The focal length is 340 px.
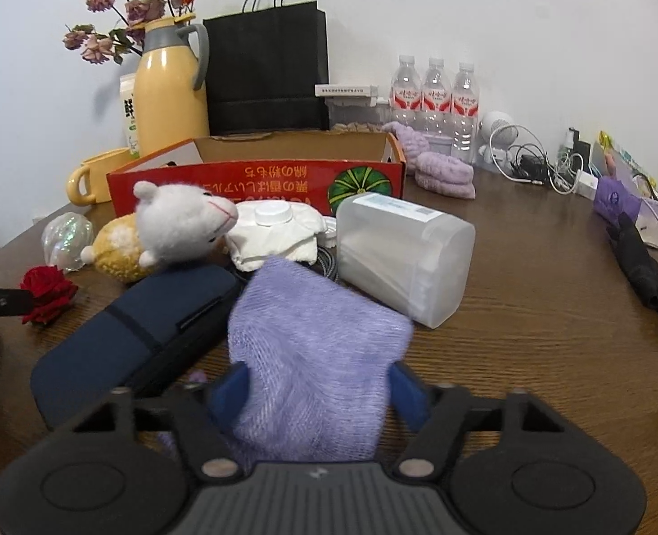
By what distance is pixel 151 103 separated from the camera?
47.2 centimetres

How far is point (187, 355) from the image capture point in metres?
0.161

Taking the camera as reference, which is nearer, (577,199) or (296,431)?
(296,431)

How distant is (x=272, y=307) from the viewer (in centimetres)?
18.2

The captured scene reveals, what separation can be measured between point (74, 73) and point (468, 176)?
111.9 centimetres

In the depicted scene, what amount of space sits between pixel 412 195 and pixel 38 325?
1.482ft

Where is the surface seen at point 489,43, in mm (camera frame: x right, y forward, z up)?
(351, 549, 497)

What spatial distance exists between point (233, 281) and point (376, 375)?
9.9cm

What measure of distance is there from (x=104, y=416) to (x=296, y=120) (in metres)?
0.629

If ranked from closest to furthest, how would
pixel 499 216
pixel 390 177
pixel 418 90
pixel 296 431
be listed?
pixel 296 431 → pixel 390 177 → pixel 499 216 → pixel 418 90

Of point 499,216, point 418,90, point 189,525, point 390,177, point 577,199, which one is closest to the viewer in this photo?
point 189,525

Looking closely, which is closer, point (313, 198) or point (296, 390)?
point (296, 390)

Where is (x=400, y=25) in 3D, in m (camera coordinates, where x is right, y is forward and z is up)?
(0.155, 0.570, 0.523)

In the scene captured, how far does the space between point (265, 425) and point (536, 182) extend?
677 millimetres

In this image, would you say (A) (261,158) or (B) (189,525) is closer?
(B) (189,525)

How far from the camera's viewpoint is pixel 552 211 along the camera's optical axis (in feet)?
1.405

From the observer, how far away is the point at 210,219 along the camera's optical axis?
0.183 meters

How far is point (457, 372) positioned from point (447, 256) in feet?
0.213

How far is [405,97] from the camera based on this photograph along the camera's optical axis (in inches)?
23.93

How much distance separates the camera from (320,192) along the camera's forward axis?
1.013ft

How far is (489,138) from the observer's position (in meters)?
0.611

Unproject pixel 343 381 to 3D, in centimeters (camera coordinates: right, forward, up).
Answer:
(0.7, 15.3, -5.4)

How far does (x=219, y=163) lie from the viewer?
0.301m
